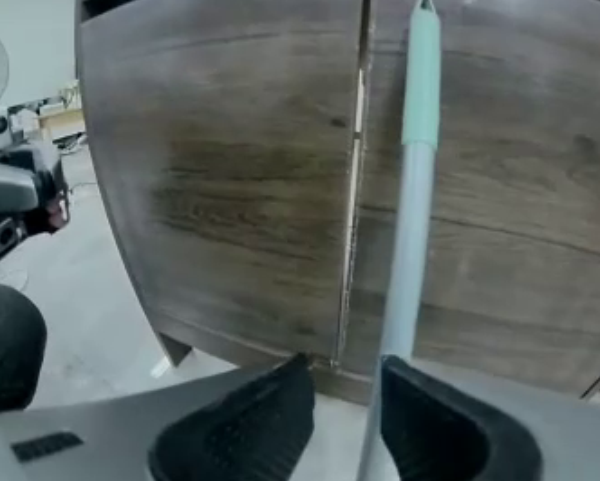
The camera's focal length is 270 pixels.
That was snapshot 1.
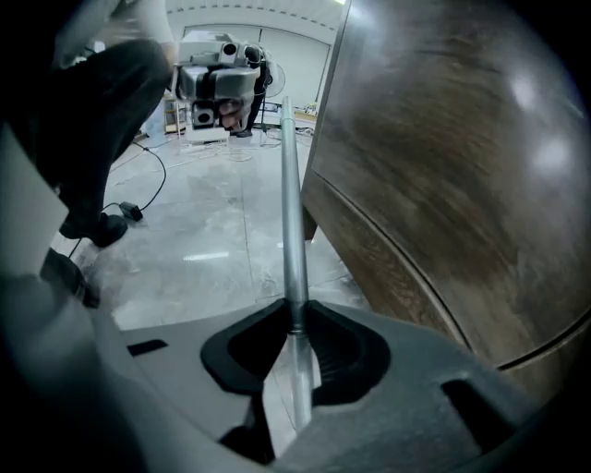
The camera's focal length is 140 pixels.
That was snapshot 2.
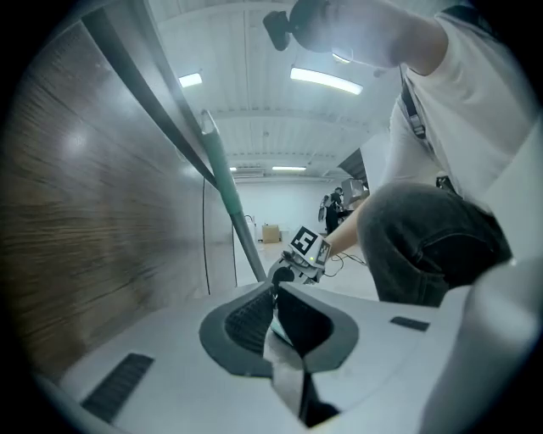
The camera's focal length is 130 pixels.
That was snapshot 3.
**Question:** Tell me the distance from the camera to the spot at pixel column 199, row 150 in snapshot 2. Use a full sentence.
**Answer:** The distance from the camera to the spot at pixel column 199, row 150 in snapshot 2 is 96.8 centimeters.

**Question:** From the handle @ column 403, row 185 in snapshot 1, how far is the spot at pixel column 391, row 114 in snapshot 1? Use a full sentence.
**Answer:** The direct distance between the handle @ column 403, row 185 in snapshot 1 and the spot at pixel column 391, row 114 in snapshot 1 works out to 8.9 centimeters.

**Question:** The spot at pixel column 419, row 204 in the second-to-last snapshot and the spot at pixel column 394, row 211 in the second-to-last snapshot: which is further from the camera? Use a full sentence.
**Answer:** Given the spot at pixel column 419, row 204 in the second-to-last snapshot and the spot at pixel column 394, row 211 in the second-to-last snapshot, the farther one from the lens is the spot at pixel column 394, row 211 in the second-to-last snapshot.

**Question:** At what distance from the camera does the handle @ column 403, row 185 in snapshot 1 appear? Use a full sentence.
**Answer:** The depth of the handle @ column 403, row 185 in snapshot 1 is 14.1 centimeters.

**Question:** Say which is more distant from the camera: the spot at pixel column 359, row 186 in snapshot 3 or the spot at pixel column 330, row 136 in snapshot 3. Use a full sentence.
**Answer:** As for the spot at pixel column 359, row 186 in snapshot 3 and the spot at pixel column 330, row 136 in snapshot 3, the farther away is the spot at pixel column 359, row 186 in snapshot 3.

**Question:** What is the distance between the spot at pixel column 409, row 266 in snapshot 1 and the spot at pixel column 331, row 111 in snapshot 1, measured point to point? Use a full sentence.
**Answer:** distance from the spot at pixel column 409, row 266 in snapshot 1 to the spot at pixel column 331, row 111 in snapshot 1 is roughly 14.7 centimeters

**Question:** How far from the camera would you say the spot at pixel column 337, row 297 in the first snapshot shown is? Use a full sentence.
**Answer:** The spot at pixel column 337, row 297 in the first snapshot shown is at a depth of 31.1 centimeters.

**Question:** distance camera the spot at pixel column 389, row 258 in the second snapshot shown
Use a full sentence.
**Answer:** The depth of the spot at pixel column 389, row 258 in the second snapshot shown is 13.5 centimeters.

